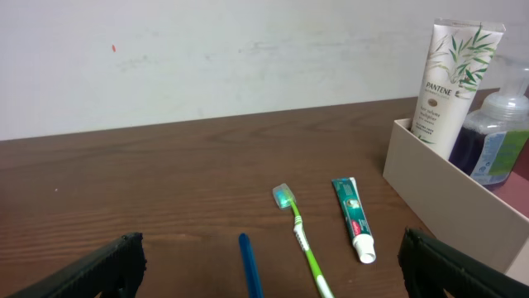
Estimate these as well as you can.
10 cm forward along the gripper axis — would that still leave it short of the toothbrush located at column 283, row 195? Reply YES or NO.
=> YES
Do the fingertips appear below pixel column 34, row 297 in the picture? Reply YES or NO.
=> NO
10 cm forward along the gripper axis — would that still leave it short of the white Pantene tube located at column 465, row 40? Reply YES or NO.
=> YES
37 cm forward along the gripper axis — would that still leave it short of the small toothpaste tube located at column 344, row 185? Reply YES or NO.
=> NO
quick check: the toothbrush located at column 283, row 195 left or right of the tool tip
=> Right
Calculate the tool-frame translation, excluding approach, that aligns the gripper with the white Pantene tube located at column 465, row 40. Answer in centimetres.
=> Right: 19.4 cm, up: 5.4 cm
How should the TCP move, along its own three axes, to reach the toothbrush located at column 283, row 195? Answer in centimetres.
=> Right: 2.3 cm, down: 14.3 cm, forward: 22.8 cm
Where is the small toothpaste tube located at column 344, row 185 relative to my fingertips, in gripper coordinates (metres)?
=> Right: 0.106 m, down: 0.133 m, forward: 0.238 m
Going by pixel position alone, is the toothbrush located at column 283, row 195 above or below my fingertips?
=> Above
